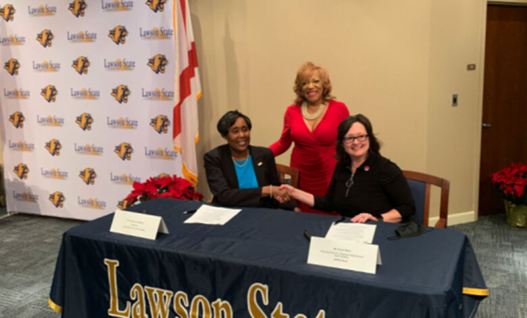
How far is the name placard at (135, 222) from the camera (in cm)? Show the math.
Edge pixels: (111, 221), (168, 232)
Physical size ≈ 24.3 cm
Size in pixels = √((168 − 111)² + (232 − 221)²) = 58 px
Focal length ≈ 480 px
Distance = focal length × physical size ÷ size in pixels = 480 × 24.3 ÷ 58 = 201.1 cm
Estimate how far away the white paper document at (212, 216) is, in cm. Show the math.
Edge pixels: (183, 222), (241, 210)
Physical size ≈ 27.5 cm
Size in pixels = √((241 − 183)² + (222 − 210)²) = 59 px
Distance = focal length × physical size ÷ size in pixels = 480 × 27.5 ÷ 59 = 223.7 cm
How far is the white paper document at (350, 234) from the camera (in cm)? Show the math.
Edge pixels: (328, 229), (374, 234)
Physical size ≈ 17.8 cm
Size in pixels = √((374 − 328)² + (234 − 229)²) = 46 px
Distance = focal length × physical size ÷ size in pixels = 480 × 17.8 ÷ 46 = 185.7 cm
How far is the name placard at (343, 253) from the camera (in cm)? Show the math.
Edge pixels: (308, 248), (379, 260)
Physical size ≈ 23.7 cm
Size in pixels = √((379 − 308)² + (260 − 248)²) = 72 px
Distance = focal length × physical size ÷ size in pixels = 480 × 23.7 ÷ 72 = 158.0 cm
